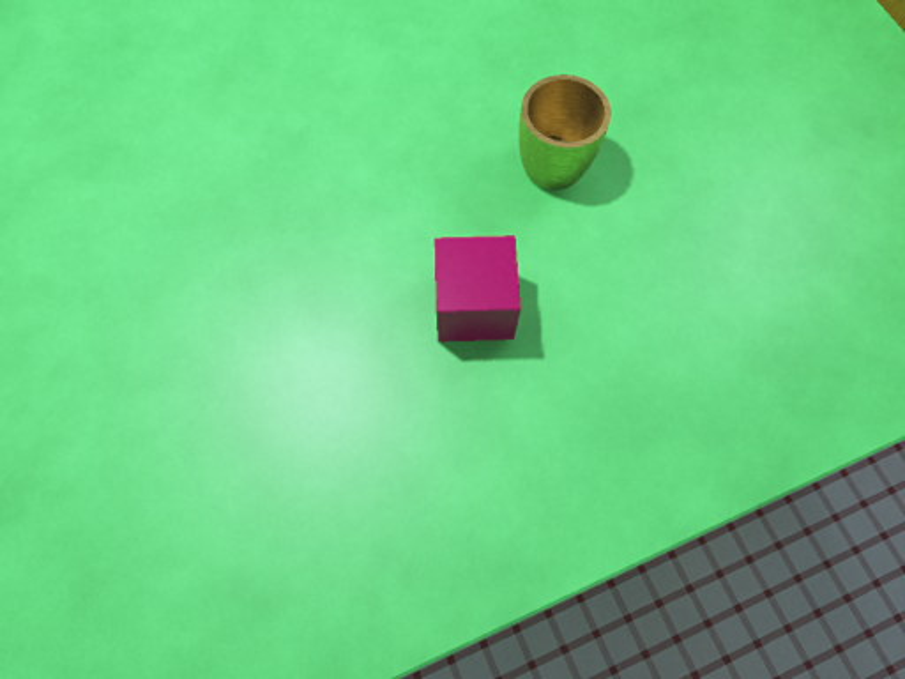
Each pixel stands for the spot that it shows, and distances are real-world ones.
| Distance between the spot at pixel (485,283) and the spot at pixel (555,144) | 0.10 m |
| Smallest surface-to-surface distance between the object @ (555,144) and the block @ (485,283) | 0.06 m |
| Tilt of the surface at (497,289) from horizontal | 0° |
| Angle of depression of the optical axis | 69° |
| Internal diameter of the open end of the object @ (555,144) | 0.05 m |
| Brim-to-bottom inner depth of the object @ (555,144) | 0.05 m |
